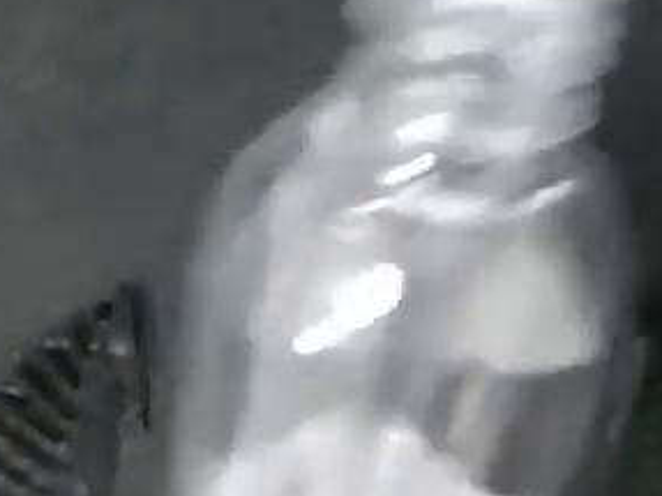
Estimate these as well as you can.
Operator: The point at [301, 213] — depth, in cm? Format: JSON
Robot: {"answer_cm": 11.0}
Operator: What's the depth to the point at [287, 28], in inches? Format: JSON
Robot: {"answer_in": 4.2}
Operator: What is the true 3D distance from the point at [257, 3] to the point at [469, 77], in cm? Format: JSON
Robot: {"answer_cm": 2.3}
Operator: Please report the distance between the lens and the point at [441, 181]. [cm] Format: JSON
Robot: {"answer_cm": 10.7}
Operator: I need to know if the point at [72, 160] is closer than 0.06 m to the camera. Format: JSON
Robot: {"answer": false}
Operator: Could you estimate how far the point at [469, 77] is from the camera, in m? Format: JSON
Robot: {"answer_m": 0.102}
